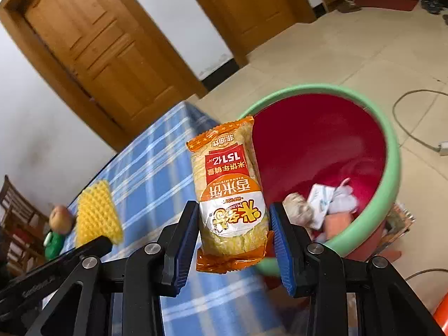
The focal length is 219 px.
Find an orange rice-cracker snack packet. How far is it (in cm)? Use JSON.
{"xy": [229, 192], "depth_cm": 11.5}
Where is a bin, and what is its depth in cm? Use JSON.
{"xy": [391, 156], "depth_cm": 15.2}
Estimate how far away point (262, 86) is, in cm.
144.5
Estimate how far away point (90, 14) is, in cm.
126.2
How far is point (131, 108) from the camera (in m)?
1.883
